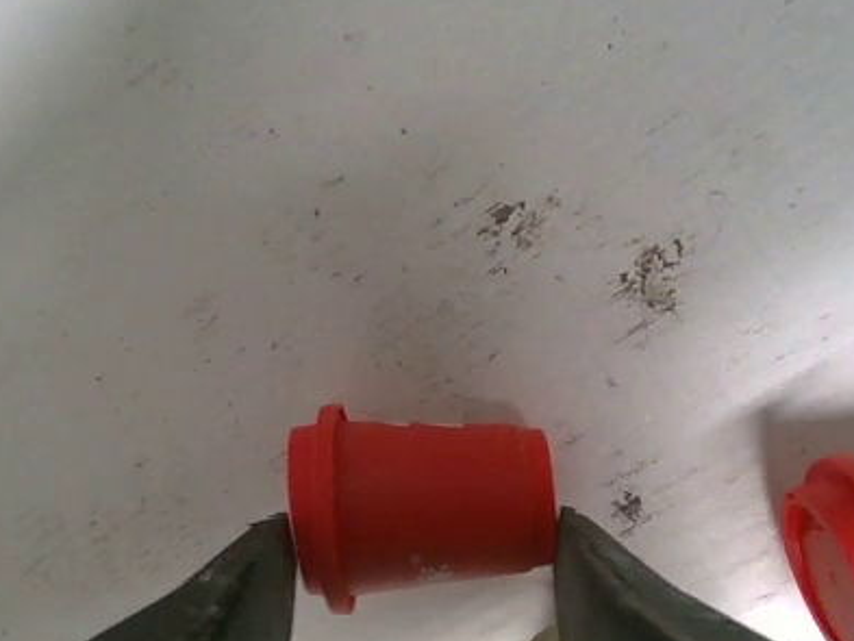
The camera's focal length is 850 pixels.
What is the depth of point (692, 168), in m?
0.137
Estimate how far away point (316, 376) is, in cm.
16.2
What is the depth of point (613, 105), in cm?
13.8
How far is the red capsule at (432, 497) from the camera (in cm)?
13.2
